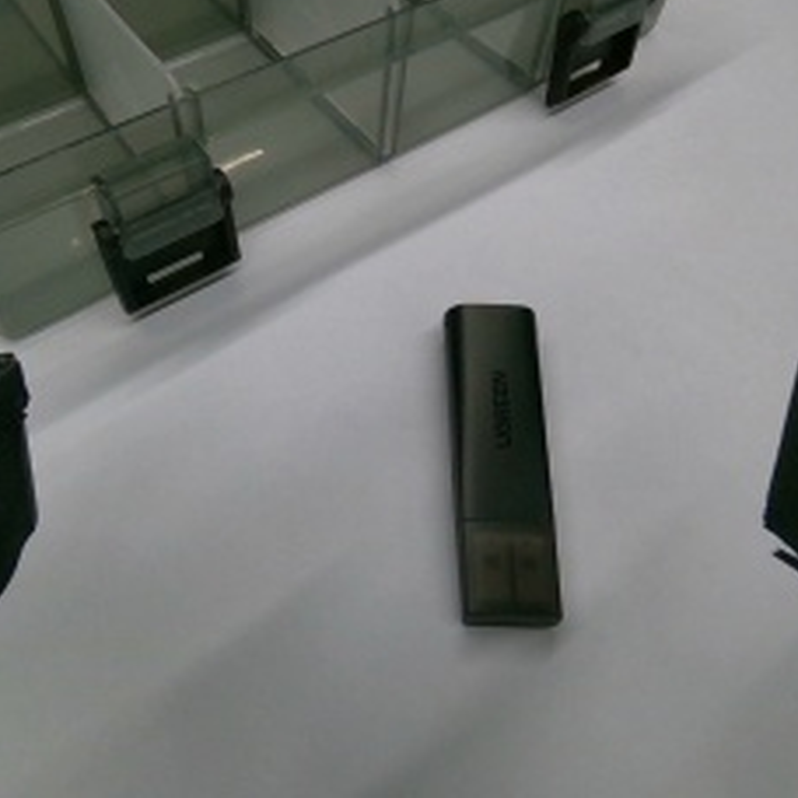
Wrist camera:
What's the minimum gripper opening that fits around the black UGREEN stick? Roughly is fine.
16mm

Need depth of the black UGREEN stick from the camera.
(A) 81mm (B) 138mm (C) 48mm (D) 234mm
B

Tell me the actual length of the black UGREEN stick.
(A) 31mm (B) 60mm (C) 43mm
B

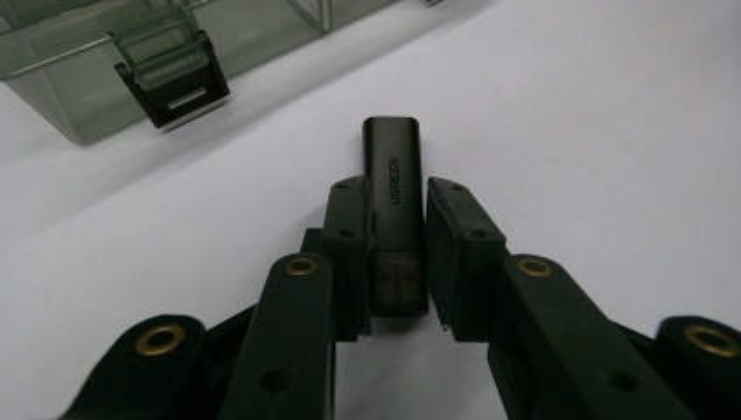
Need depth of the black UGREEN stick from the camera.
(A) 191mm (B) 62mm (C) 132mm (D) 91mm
D

